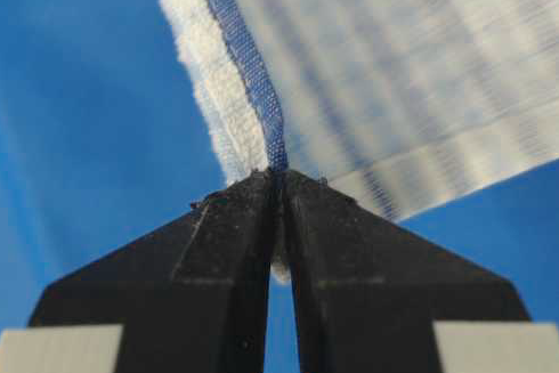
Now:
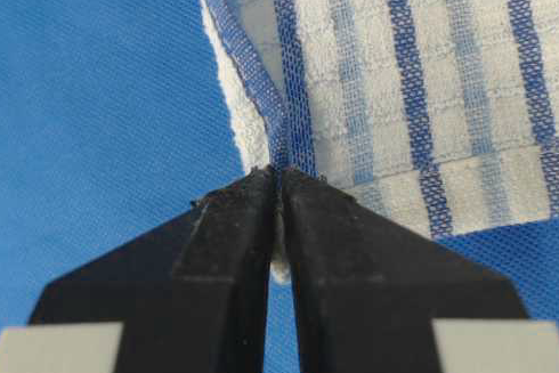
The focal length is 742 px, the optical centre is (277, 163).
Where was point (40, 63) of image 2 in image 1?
out of view
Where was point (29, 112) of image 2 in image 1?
out of view
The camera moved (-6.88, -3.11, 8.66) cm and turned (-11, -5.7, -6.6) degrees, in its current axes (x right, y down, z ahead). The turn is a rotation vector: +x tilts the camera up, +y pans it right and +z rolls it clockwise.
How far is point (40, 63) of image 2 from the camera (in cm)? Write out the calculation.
In image 1: out of view, so can't triangulate
Estimated depth ≈ 22.5 cm
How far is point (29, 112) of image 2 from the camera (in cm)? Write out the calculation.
In image 1: out of view, so can't triangulate
Estimated depth ≈ 22.7 cm
